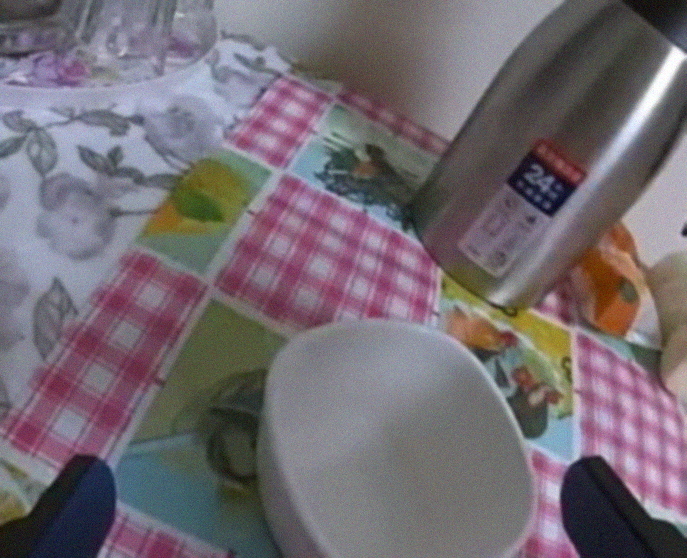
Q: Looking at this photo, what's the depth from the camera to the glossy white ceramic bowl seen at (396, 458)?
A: 10.3 inches.
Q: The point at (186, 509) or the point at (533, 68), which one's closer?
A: The point at (186, 509).
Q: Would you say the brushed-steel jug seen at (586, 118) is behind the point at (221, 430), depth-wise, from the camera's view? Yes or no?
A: Yes.
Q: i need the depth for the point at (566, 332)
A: 15.5 inches.
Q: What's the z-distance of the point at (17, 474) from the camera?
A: 7.2 inches.
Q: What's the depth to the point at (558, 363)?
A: 14.5 inches.
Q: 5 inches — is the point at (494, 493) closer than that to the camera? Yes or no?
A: No.
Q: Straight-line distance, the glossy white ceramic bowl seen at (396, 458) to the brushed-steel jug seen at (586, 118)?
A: 8.5 inches.
